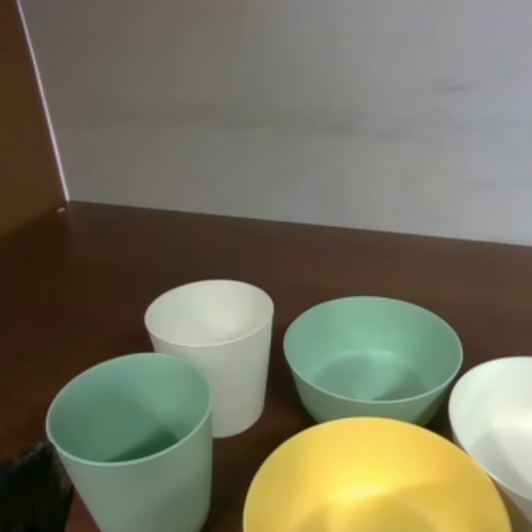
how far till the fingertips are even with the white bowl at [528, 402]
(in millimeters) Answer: 202 mm
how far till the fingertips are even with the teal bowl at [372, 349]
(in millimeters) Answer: 275 mm
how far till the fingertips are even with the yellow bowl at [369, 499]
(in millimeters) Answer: 135 mm
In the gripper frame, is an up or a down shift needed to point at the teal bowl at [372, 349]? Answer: down
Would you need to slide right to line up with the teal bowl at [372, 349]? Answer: yes
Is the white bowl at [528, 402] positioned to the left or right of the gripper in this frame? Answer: right
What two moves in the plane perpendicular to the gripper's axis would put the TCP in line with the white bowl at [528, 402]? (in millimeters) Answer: 141 mm right, 148 mm down
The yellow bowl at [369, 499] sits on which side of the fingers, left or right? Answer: right
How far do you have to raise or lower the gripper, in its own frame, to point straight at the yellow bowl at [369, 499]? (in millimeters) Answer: 161 mm down
